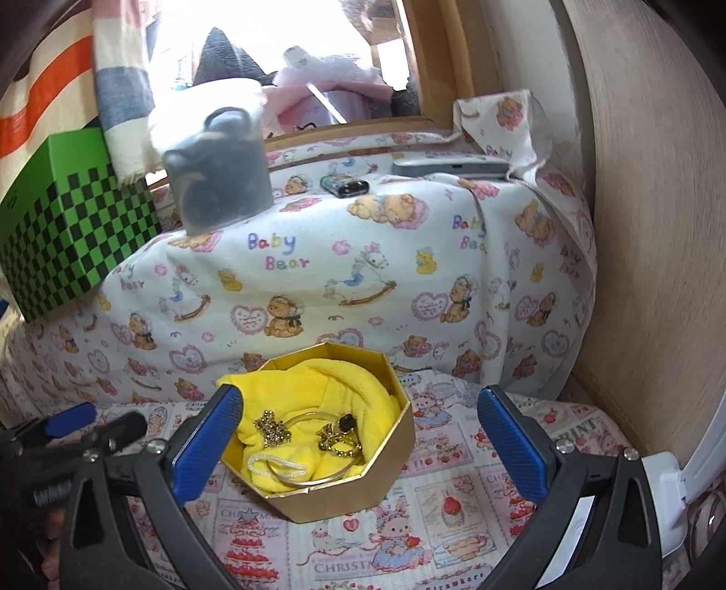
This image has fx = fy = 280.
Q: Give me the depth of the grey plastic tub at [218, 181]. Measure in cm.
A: approx. 15.6cm
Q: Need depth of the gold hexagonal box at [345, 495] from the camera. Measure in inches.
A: approx. 4.4in
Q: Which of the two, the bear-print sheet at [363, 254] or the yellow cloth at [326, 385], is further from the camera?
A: the yellow cloth
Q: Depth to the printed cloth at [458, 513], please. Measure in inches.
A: approx. 4.7in
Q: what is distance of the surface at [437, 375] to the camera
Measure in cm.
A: approx. 22.5cm
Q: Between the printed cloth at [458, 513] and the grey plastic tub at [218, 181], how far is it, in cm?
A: approx. 25.5cm
